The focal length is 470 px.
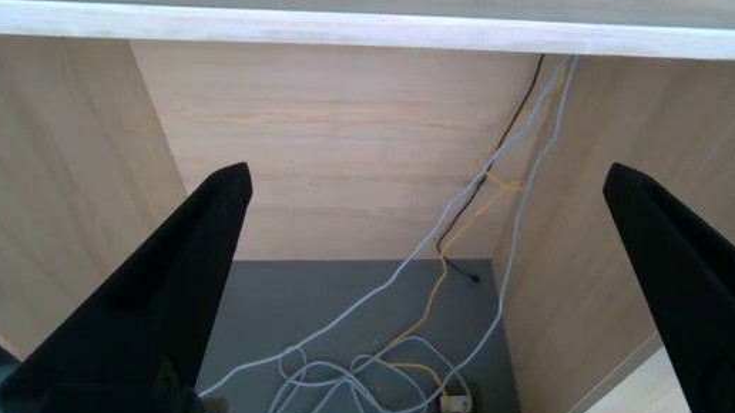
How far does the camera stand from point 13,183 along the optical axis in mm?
572

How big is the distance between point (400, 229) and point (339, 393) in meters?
0.419

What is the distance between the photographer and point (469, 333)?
1.180 meters

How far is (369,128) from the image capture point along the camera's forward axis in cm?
97.4

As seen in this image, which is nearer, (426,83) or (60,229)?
(60,229)

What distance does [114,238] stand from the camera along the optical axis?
31.38 inches

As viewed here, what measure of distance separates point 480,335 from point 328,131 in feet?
2.089

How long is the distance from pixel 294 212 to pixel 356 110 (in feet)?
1.143

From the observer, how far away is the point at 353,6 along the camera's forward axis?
234 mm

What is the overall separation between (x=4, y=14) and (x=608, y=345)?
0.788 metres

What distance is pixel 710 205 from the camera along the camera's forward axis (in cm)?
50.0

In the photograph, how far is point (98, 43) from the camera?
0.737 m

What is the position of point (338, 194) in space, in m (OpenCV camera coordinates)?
(-0.063, -0.028, 1.123)

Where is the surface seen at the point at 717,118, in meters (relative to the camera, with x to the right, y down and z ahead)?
(0.392, -0.098, 0.497)

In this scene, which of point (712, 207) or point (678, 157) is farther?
point (678, 157)

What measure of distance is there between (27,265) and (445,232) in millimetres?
877

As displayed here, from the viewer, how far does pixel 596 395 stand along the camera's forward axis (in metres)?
0.753

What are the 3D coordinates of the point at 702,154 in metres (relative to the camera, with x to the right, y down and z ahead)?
(0.391, -0.060, 0.518)

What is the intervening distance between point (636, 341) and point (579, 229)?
0.221 m

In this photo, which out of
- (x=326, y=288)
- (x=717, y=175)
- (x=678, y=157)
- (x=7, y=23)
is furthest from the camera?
(x=326, y=288)

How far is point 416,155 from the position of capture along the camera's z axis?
1.030 metres

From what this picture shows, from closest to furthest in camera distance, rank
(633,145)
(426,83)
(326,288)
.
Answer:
1. (633,145)
2. (426,83)
3. (326,288)

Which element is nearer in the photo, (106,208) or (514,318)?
(106,208)
